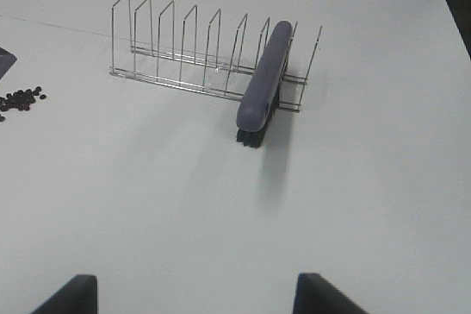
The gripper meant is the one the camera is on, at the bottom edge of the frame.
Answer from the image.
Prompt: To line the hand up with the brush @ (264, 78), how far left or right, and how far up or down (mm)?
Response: Slide 83 millimeters right and 21 millimeters up.

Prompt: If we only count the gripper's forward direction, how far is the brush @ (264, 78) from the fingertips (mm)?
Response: Approximately 379 millimeters.

